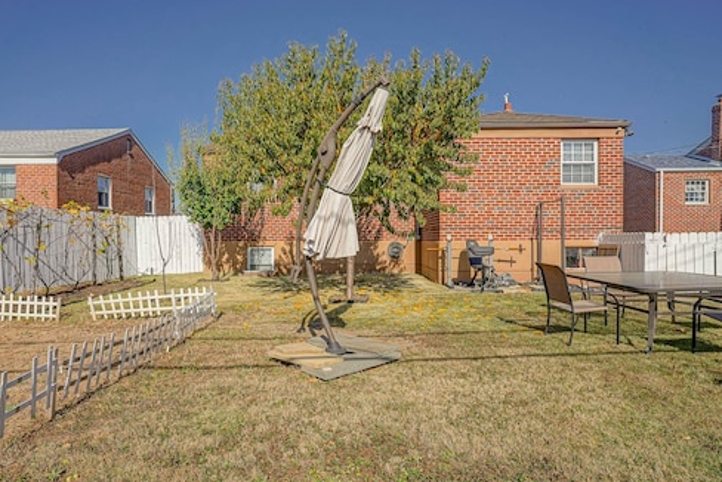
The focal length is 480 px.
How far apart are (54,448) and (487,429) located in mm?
3412

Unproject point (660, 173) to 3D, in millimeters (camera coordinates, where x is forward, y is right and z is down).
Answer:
(24493, 14905, -3358)

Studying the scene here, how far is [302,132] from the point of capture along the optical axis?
10.00m

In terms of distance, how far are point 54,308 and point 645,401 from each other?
9997 millimetres

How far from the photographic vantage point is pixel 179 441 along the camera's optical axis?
12.1 feet

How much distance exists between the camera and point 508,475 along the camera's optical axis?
326 centimetres

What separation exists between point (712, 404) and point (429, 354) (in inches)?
118

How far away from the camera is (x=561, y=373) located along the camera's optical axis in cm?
560

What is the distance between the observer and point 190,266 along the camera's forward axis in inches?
779

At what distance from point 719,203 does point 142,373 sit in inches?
1133

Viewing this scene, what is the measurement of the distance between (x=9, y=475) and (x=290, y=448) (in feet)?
6.25

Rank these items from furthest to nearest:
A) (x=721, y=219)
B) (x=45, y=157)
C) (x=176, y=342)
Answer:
1. (x=721, y=219)
2. (x=45, y=157)
3. (x=176, y=342)

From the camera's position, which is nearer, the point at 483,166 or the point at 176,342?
the point at 176,342

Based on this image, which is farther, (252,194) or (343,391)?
(252,194)

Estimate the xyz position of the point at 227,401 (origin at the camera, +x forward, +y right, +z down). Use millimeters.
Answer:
(4609, -1311, 1567)

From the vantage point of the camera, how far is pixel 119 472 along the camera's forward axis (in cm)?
320

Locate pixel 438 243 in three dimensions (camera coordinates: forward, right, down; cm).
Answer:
(1495, 239, 7)

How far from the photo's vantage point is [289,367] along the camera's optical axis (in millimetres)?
5824

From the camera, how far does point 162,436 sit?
377 centimetres

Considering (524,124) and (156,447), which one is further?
(524,124)

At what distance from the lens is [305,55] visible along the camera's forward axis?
33.2ft

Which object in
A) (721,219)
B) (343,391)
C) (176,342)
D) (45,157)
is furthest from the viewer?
(721,219)

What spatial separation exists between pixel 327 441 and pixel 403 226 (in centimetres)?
1525
